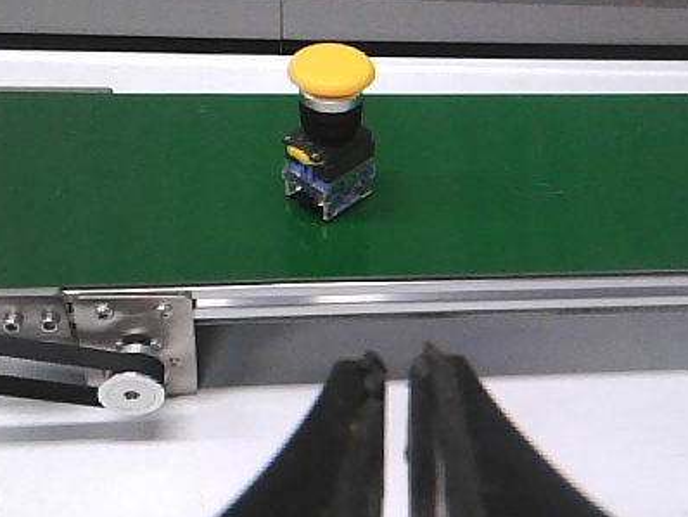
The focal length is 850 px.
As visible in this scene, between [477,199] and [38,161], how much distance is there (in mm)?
218

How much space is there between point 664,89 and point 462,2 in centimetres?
16.7

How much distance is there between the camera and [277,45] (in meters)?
0.647

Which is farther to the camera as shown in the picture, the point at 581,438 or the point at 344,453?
the point at 581,438

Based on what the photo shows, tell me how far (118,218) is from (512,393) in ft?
0.681

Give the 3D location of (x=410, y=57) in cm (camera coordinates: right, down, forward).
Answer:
(5.1, -15.5, 64.9)

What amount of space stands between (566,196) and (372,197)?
98 millimetres

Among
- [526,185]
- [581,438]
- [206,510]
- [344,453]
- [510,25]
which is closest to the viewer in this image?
[344,453]

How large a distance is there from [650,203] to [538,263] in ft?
0.261

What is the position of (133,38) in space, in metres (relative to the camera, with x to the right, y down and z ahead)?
(-0.156, -0.164, 0.638)

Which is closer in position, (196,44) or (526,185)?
(526,185)

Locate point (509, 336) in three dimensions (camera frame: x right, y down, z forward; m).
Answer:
(0.088, 0.041, 0.447)

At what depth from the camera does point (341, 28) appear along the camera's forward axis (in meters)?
0.636

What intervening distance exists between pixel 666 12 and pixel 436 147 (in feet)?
0.980

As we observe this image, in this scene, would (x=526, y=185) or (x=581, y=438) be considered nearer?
(x=581, y=438)

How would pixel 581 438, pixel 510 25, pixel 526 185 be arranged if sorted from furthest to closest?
pixel 510 25
pixel 526 185
pixel 581 438

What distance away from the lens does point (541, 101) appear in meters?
0.485

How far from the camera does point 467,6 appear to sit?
62.2 centimetres

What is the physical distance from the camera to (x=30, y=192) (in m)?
0.411

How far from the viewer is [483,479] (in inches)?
3.23

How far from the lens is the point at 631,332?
1.480ft

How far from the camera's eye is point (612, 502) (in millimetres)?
379

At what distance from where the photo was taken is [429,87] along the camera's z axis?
61.7 cm
